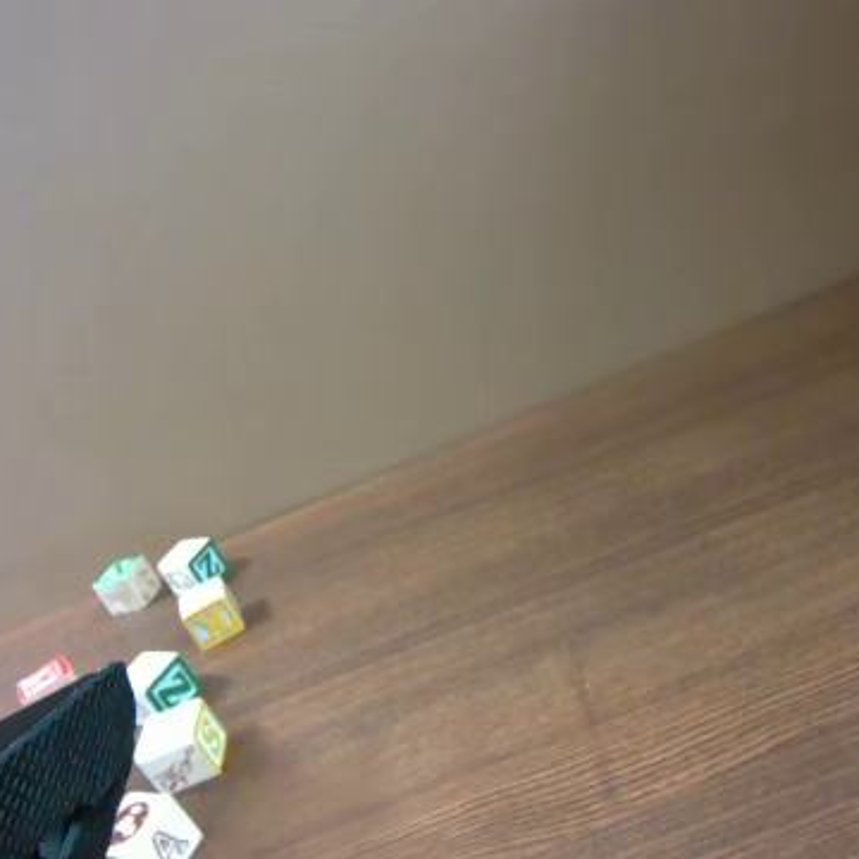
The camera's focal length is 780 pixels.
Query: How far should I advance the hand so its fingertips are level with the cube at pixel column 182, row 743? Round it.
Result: About 20 centimetres.
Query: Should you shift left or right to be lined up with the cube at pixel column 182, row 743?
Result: Left.
